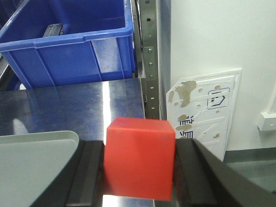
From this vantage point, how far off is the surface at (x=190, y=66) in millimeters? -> 842
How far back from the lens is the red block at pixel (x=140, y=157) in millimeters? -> 97
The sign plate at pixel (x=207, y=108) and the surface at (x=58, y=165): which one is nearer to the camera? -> surface at (x=58, y=165)
